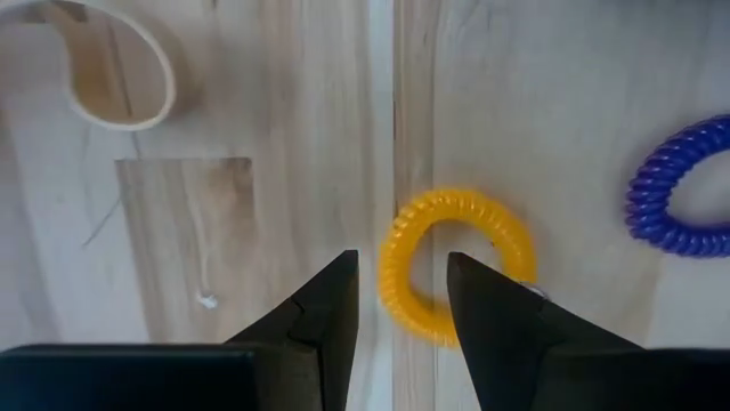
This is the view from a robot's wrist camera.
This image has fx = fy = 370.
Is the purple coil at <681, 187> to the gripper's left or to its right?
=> Right
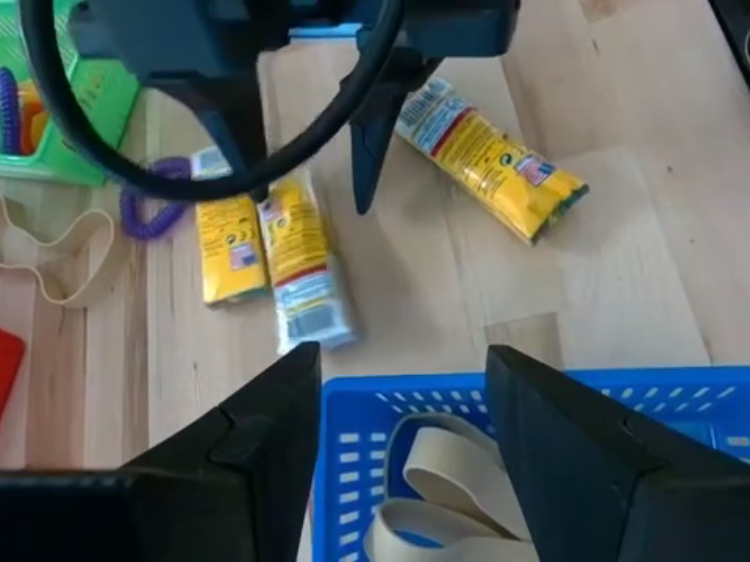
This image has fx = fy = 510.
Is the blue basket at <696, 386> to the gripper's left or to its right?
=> Right
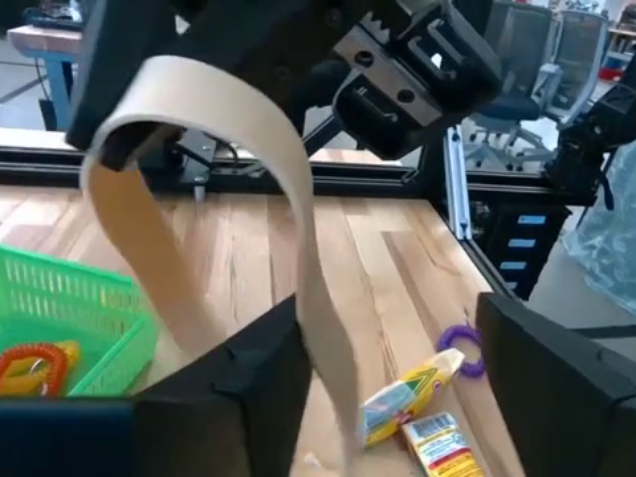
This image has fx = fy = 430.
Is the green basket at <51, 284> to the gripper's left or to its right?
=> Left
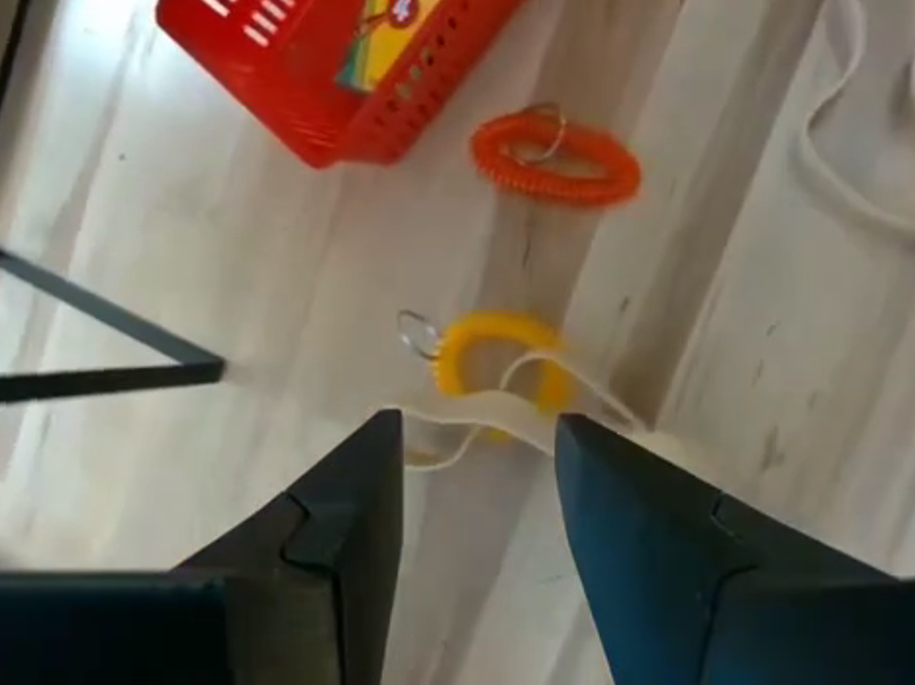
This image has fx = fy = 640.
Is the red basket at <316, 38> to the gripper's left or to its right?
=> Left
